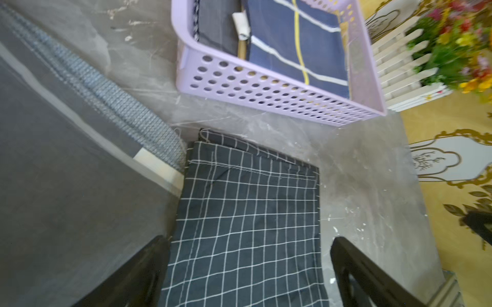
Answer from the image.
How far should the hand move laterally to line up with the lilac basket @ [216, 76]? In the left-right direction, the lilac basket @ [216, 76] is displaced from the claw by 0.031 m left.
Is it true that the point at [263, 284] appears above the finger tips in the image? No.
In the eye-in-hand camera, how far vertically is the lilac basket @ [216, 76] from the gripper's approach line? From the hand camera's perspective, the lilac basket @ [216, 76] is offset from the gripper centerline by 0.072 m up.
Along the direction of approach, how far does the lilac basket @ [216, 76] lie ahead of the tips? To be level with the lilac basket @ [216, 76], the gripper must still advance 0.120 m.
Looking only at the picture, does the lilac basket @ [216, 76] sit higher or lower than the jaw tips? The lilac basket @ [216, 76] is higher in the picture.
